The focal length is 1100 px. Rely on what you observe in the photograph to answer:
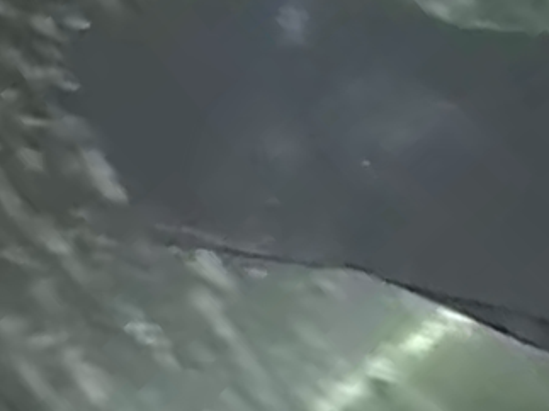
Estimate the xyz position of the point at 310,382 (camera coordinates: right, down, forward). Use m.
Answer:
(0.007, 0.037, 0.227)

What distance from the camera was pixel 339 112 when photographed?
0.24m

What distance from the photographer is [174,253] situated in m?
0.23

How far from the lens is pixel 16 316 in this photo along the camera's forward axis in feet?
0.76

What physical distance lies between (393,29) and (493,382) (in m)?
0.08

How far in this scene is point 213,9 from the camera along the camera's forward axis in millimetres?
250

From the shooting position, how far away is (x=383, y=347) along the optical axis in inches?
9.02

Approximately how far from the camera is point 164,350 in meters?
0.23

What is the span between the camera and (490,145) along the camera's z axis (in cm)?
24.4

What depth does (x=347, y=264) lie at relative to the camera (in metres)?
0.23

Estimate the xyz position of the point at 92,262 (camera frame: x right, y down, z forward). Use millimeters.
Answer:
(-39, 12, 235)

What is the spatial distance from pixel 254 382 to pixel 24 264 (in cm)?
5.5

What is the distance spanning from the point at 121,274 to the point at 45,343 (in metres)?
0.02

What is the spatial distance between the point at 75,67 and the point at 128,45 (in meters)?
0.01

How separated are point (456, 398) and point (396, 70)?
0.241ft

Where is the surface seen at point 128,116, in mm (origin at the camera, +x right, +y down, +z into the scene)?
(-32, -20, 243)

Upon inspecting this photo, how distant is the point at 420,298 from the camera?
23.2 centimetres

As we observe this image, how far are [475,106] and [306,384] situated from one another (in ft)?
0.24
